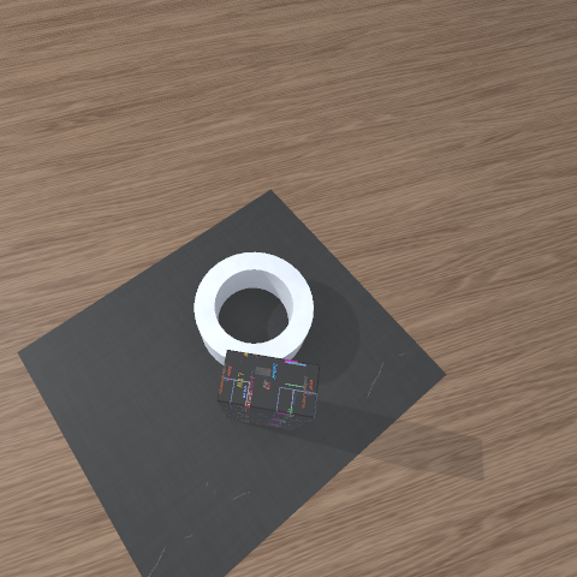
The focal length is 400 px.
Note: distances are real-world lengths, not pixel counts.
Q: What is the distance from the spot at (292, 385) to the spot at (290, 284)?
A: Roughly 14.9 cm
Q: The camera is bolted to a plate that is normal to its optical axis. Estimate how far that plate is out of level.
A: Roughly 23°
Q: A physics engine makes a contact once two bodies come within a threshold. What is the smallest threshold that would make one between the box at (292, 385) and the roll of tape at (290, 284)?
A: Roughly 1.2 cm
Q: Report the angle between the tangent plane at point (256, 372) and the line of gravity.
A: Roughly 90°
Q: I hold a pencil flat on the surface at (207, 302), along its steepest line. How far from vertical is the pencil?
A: Roughly 90°
